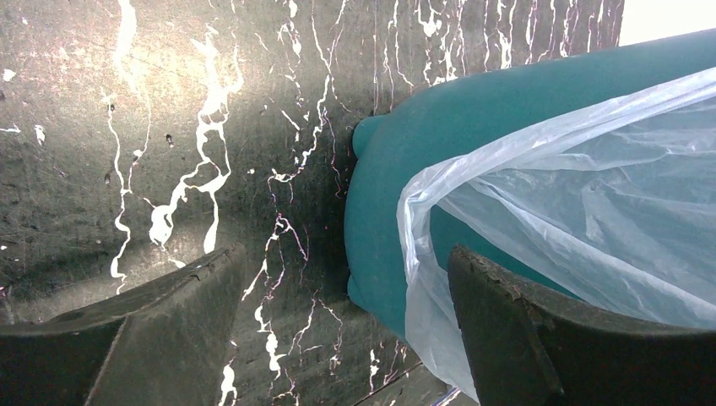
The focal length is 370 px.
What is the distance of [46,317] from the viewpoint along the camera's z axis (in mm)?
164

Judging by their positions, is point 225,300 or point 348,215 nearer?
point 225,300

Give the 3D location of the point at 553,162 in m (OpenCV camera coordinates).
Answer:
(0.077, -0.017, 0.138)

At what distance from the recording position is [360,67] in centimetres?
26.1

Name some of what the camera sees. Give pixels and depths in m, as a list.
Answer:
- bin wall [380,211]: 0.214 m

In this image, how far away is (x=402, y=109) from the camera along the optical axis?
0.752 ft

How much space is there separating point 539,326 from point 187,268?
0.10 m

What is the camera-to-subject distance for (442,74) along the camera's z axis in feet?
1.05

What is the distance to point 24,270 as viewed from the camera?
156 mm

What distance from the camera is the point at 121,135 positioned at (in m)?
0.17

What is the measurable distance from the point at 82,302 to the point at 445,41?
12.55 inches

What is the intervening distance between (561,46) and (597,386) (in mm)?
531

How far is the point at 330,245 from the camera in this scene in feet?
0.88

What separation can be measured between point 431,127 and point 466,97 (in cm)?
2.4

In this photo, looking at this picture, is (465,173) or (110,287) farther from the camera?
(110,287)

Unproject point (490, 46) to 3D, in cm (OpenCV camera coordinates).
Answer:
(14.1, -16.2, 36.6)

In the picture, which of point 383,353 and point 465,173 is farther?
point 383,353

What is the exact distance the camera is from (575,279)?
138 millimetres
